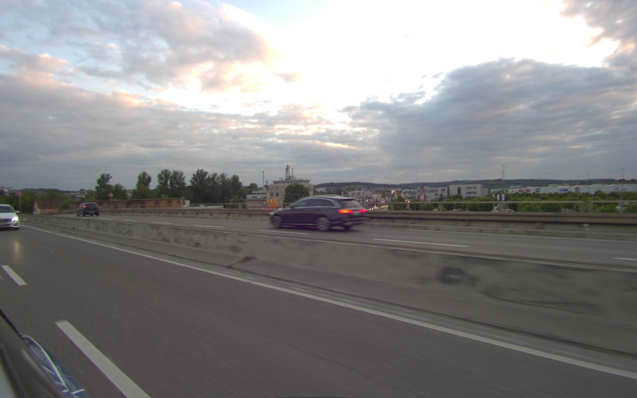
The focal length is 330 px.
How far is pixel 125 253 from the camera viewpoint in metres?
9.87

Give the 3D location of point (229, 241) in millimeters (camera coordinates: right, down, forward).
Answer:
(-2180, 1099, 8587)

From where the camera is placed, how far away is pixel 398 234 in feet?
40.3

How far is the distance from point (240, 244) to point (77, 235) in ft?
40.0

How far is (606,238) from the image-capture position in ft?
33.8

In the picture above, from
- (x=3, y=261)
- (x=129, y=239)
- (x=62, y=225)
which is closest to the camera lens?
(x=3, y=261)

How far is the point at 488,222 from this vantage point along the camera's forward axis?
13114 millimetres

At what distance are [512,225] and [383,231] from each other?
4840mm

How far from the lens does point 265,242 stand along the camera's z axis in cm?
766

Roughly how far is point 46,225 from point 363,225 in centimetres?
2353

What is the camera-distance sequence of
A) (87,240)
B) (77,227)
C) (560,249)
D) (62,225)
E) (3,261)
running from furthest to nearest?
(62,225), (77,227), (87,240), (3,261), (560,249)

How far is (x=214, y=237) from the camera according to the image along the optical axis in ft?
30.1

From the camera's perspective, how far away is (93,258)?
8.90 m

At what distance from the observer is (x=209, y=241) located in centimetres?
924

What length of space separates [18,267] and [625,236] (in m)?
16.6

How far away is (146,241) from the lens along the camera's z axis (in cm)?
1185

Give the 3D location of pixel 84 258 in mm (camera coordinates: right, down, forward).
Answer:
(-6213, 1602, 8974)

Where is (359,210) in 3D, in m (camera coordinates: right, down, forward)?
(1.75, 0.47, 12.61)

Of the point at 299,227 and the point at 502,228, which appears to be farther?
the point at 299,227

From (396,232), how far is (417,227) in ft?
5.26

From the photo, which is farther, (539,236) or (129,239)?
(129,239)

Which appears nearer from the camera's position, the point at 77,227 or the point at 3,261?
the point at 3,261

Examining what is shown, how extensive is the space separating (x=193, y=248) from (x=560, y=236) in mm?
11822
